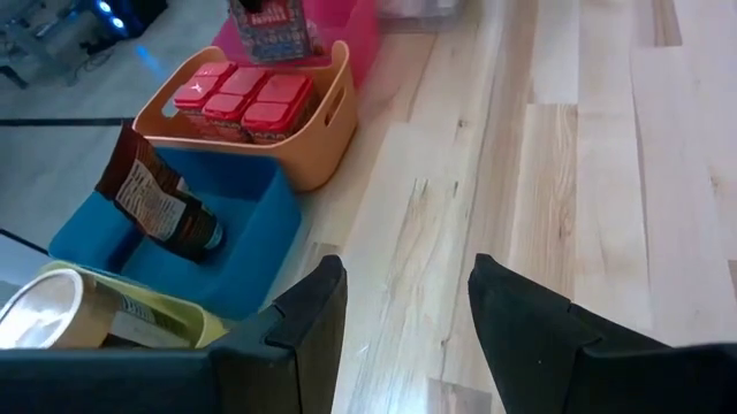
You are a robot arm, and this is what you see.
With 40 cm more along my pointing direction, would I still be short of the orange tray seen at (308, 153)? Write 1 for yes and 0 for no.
0

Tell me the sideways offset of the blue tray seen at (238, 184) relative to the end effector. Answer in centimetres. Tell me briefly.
Looks like 14.0 cm left.

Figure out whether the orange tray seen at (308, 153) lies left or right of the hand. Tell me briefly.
Should be left.

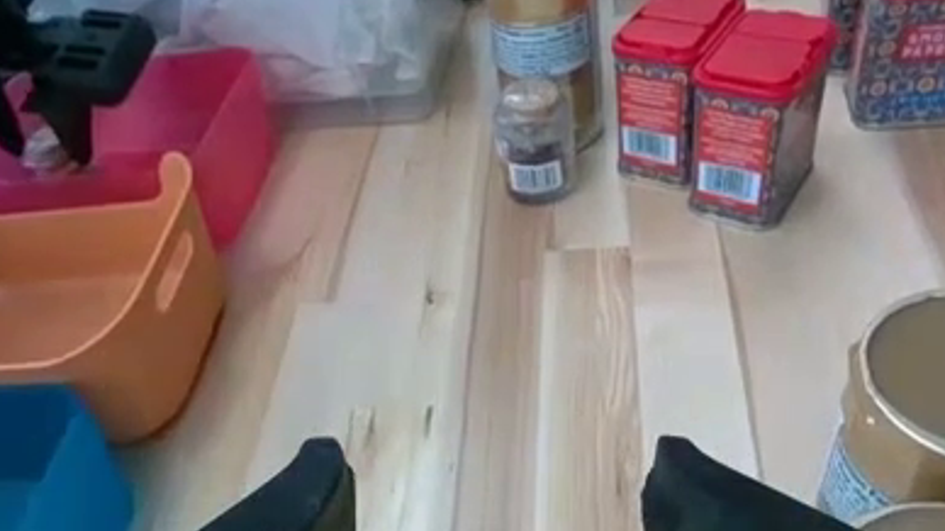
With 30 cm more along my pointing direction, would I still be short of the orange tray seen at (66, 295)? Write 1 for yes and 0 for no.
1

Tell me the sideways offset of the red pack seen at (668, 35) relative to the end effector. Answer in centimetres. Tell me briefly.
Looks like 11.0 cm right.

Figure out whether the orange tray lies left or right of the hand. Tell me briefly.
Should be left.

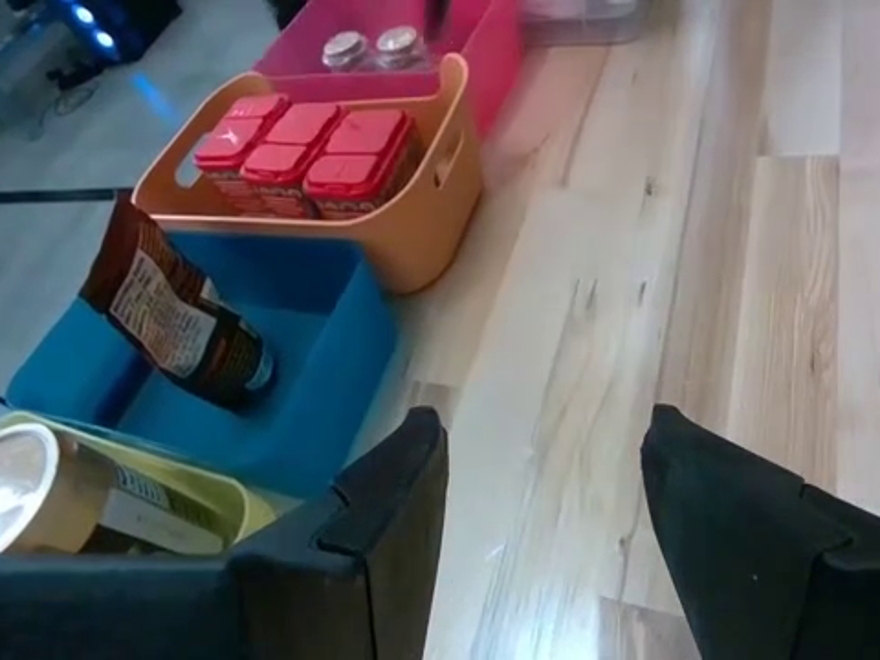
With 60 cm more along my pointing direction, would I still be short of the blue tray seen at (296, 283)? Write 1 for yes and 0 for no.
0

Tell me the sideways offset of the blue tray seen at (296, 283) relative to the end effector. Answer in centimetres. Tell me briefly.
Looks like 12.6 cm left.

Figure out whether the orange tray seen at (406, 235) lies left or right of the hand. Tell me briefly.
Should be left.

